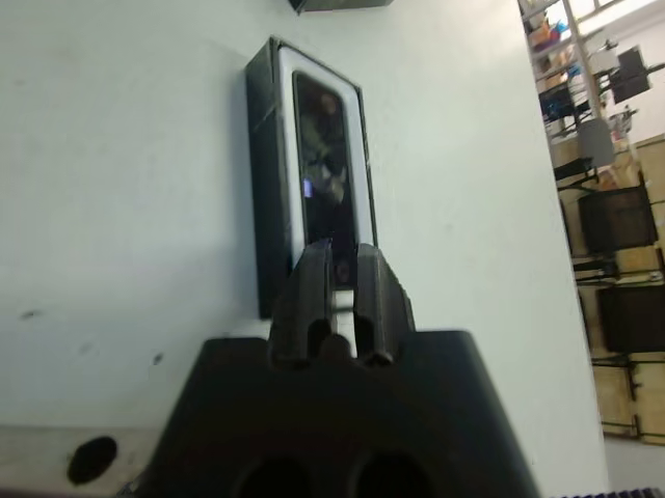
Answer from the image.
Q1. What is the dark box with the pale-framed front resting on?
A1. On a white tabletop

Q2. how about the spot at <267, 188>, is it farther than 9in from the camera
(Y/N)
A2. N

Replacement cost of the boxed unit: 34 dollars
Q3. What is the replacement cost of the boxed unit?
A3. The replacement cost is 34 dollars.

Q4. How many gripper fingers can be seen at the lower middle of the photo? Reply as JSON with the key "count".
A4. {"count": 2}

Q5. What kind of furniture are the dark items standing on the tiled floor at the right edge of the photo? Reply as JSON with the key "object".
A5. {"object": "chairs"}

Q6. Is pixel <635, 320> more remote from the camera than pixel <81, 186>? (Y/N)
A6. Y

